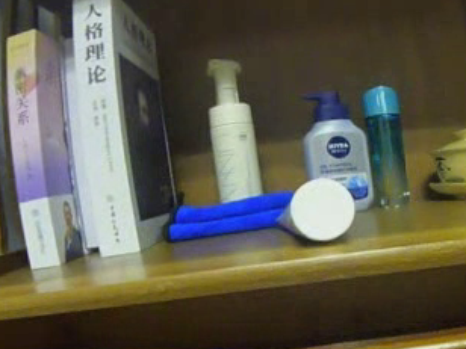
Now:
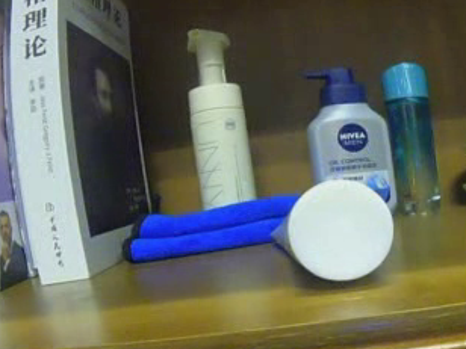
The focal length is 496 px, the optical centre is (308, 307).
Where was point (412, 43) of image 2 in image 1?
[390, 62]
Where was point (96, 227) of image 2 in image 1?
[143, 214]
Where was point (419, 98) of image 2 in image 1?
[392, 115]
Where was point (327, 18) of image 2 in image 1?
[319, 45]
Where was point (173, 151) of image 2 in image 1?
[195, 156]
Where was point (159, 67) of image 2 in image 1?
[181, 85]
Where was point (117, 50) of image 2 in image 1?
[149, 73]
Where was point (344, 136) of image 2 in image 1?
[331, 146]
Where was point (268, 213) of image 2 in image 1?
[274, 204]
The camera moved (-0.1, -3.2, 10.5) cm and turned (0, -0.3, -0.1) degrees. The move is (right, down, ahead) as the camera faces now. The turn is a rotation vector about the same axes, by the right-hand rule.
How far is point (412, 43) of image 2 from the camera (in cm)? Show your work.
Same point in image 1: (390, 62)
Lens distortion: too large to triangulate
Depth: about 42.9 cm
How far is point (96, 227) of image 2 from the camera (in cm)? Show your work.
Same point in image 1: (143, 214)
Lens distortion: too large to triangulate
Depth: about 29.3 cm
